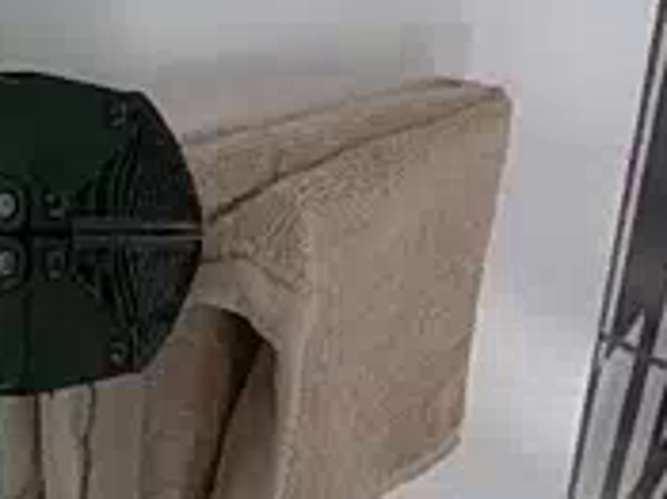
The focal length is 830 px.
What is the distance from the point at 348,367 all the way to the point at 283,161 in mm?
86

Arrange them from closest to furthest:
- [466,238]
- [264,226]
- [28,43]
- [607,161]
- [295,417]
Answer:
[28,43] → [264,226] → [295,417] → [466,238] → [607,161]

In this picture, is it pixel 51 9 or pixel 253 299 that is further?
pixel 253 299

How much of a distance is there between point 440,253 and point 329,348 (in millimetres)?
63

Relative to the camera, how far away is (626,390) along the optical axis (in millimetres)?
4454

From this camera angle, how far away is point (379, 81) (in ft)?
1.04

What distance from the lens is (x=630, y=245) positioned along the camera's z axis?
3490mm

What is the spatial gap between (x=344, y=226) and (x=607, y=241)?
15.89 inches

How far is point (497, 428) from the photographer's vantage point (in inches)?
22.52

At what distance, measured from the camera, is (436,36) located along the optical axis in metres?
0.34

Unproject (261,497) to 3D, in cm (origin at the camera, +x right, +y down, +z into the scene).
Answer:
(-2.2, 8.1, 27.9)

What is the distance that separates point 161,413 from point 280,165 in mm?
90

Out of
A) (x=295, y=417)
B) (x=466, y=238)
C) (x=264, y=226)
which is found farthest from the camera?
(x=466, y=238)

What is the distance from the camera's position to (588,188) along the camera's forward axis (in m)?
0.54

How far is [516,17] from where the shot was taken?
37.8 centimetres

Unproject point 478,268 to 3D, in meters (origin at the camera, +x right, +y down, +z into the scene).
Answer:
(0.063, 0.008, 0.350)

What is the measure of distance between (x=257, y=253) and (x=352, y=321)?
2.39 inches

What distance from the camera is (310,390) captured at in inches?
11.32

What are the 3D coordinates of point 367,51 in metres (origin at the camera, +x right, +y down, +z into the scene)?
(0.013, -0.073, 0.304)

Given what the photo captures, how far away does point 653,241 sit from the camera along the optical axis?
3.77 meters

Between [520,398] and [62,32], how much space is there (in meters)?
0.45

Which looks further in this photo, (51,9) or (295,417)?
(295,417)

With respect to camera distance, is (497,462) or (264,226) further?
(497,462)
